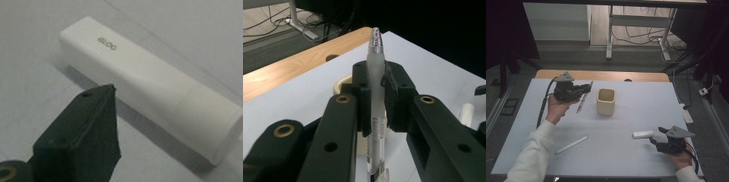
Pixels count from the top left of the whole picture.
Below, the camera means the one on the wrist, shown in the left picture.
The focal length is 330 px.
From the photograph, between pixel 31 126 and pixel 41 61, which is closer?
pixel 31 126

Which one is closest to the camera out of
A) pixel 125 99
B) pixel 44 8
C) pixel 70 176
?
pixel 70 176

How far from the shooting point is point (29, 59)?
17.6cm

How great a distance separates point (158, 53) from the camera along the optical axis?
0.566 ft

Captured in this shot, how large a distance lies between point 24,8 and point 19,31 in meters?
0.020

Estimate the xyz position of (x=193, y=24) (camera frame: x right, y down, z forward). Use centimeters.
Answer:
(4.1, -3.8, 18.5)

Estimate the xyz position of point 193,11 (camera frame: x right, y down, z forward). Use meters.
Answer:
(0.043, -0.048, 0.193)

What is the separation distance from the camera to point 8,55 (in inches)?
7.05

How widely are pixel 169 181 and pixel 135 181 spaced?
0.51 inches

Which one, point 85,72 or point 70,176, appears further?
point 85,72

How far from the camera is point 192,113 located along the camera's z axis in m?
0.121

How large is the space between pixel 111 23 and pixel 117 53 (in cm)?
5.1

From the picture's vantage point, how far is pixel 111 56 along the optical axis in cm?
14.4

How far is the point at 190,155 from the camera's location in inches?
5.29

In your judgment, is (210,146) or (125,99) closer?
(210,146)

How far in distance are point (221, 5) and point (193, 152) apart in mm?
104

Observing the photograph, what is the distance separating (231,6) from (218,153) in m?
0.111

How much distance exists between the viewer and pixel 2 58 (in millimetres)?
178

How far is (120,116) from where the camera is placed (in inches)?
5.90

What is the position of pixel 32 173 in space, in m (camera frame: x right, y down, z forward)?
(-0.017, 0.016, 0.069)

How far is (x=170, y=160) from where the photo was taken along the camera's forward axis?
5.27 inches

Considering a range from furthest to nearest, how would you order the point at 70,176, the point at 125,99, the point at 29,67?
1. the point at 29,67
2. the point at 125,99
3. the point at 70,176
